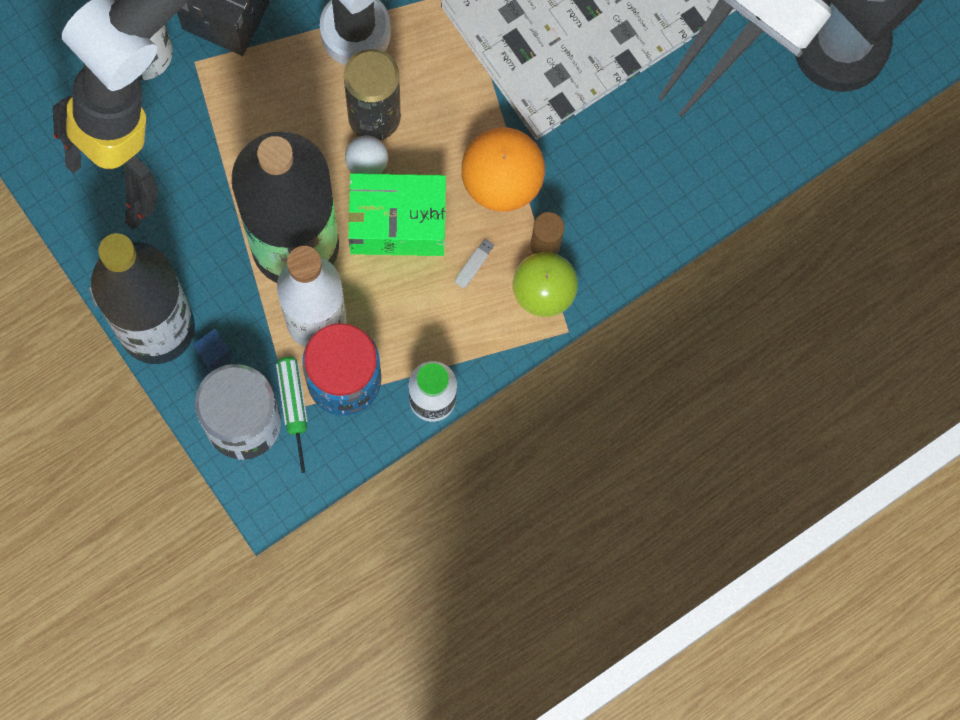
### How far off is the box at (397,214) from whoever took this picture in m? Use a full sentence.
The distance between the lens and the box at (397,214) is 2.23 metres.

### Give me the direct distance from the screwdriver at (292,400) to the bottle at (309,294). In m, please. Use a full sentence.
The segment joining the screwdriver at (292,400) and the bottle at (309,294) has a length of 0.17 metres.

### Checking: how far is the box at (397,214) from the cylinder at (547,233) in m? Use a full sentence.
Taking depth into account, the box at (397,214) and the cylinder at (547,233) are 0.15 metres apart.

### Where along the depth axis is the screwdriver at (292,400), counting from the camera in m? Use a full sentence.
The distance from the camera to the screwdriver at (292,400) is 2.24 metres.

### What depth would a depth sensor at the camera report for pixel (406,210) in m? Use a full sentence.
Relative to the camera, pixel (406,210) sits at a depth of 2.23 metres.

